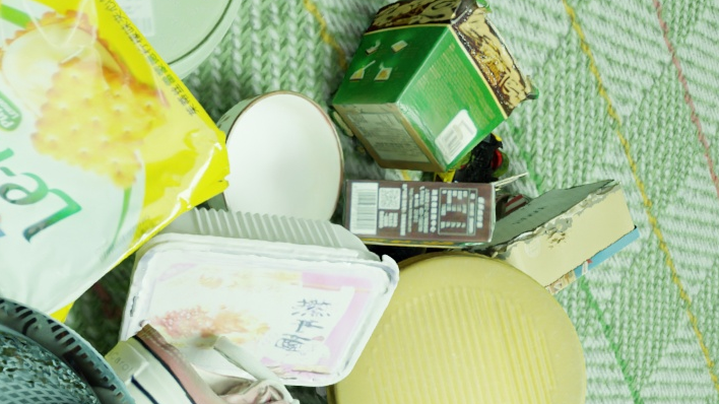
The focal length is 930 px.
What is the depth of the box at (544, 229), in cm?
81.3
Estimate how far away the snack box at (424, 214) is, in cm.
69.9
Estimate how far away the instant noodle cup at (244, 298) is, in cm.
63.5
